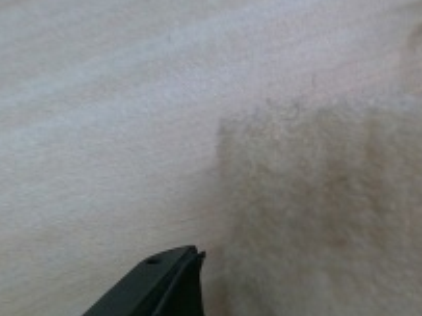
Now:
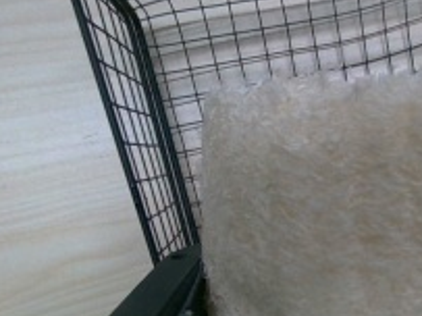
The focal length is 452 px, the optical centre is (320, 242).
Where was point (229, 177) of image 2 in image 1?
moved
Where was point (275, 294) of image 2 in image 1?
moved
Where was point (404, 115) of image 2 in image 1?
moved
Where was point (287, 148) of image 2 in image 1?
moved
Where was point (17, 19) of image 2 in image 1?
out of view
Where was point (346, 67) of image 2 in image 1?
out of view
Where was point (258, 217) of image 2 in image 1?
moved
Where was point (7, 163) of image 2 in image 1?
out of view
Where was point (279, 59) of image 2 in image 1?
out of view
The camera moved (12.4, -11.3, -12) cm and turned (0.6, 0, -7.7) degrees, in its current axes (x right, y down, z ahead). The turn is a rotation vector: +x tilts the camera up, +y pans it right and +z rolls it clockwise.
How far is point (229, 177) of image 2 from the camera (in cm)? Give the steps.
In image 1: it moved, so can't triangulate
Depth ≈ 7.0 cm
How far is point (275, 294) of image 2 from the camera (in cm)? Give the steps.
In image 1: it moved, so can't triangulate
Depth ≈ 7.0 cm
